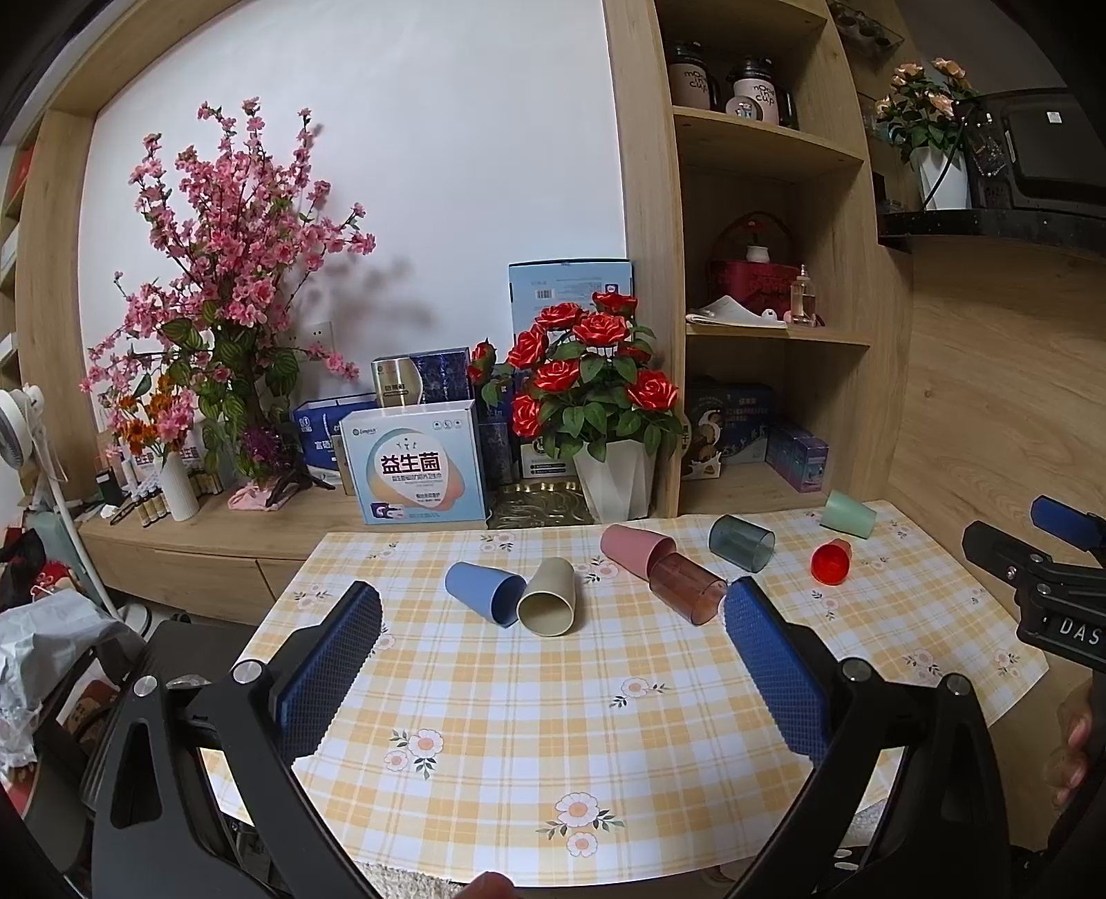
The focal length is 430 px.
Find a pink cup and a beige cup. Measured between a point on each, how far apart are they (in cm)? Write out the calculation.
Pink cup: at (631, 548), depth ≈ 60.6 cm
Beige cup: at (547, 606), depth ≈ 55.2 cm
Gap in the image plane ≈ 14.1 cm
Depth gap = 60.6 - 55.2 = 5.4 cm
Straight-line distance = √(gap in the image plane² + depth gap²) = √(14.1² + 5.4²) = 15.1 cm
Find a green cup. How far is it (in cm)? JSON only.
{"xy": [847, 516], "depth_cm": 63.6}
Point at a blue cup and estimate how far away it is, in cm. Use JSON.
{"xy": [489, 591], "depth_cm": 51.3}
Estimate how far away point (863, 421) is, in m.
0.692
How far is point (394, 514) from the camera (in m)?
0.844
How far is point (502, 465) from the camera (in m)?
0.969
